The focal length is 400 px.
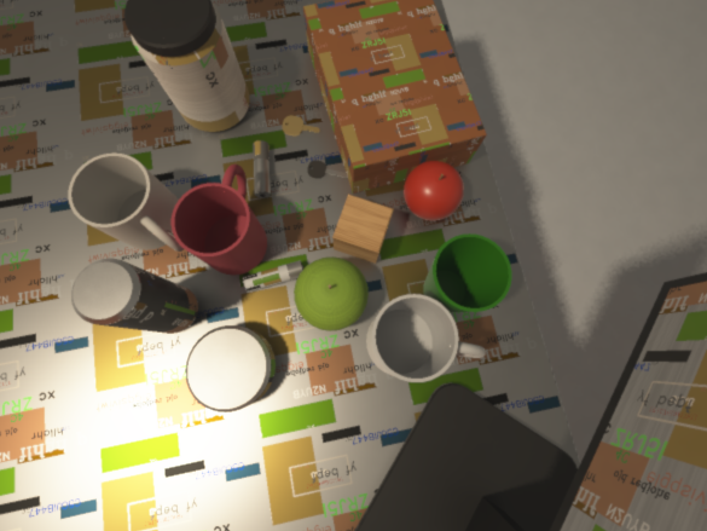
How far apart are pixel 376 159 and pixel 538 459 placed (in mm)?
351

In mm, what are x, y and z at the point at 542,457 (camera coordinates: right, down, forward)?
(193, 197, 404)

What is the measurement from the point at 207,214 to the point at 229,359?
0.517 feet

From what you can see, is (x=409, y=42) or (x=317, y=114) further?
(x=317, y=114)

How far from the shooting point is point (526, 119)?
123.1cm

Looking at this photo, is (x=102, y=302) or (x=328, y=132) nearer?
(x=102, y=302)

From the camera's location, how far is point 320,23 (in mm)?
449

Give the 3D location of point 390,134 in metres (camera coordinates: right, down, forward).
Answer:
(0.040, -0.139, 0.419)

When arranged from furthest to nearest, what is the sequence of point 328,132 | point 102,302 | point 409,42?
1. point 328,132
2. point 409,42
3. point 102,302

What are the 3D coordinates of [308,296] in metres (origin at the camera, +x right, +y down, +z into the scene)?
(-0.043, 0.030, 0.380)

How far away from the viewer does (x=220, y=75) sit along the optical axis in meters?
0.41

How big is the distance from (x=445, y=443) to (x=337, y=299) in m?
0.19

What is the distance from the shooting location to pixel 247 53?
1.691ft

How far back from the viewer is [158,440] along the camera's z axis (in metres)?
0.41

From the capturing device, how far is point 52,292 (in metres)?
0.44

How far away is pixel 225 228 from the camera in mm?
458

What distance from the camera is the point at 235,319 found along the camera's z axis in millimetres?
439

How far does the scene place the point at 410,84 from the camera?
1.423ft

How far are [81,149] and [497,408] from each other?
56.5 cm

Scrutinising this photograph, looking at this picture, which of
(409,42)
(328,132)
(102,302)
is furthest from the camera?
(328,132)

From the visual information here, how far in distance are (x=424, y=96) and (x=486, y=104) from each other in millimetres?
936

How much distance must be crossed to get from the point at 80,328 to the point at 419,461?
389 mm
